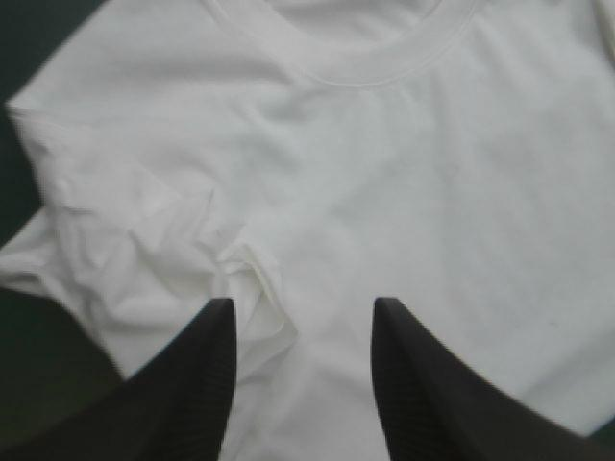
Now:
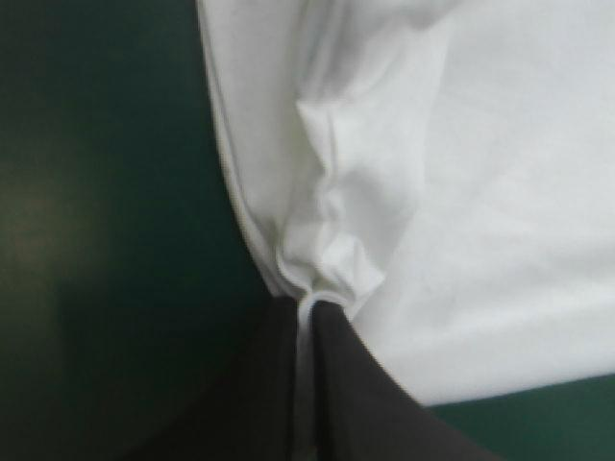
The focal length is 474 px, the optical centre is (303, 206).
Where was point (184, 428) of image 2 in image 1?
on the gripper
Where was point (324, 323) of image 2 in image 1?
on the gripper
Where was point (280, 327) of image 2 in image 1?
on the gripper
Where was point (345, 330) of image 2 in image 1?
on the gripper
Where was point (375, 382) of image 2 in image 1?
on the gripper
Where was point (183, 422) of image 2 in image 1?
on the gripper
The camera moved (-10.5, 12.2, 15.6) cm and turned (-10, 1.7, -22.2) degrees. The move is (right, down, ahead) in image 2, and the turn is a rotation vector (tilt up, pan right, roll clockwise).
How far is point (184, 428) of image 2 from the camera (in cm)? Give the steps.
In image 1: it moves with the camera, so can't triangulate
Depth ≈ 6.5 cm
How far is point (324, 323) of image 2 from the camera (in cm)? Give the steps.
In image 1: it moves with the camera, so can't triangulate
Depth ≈ 10.0 cm
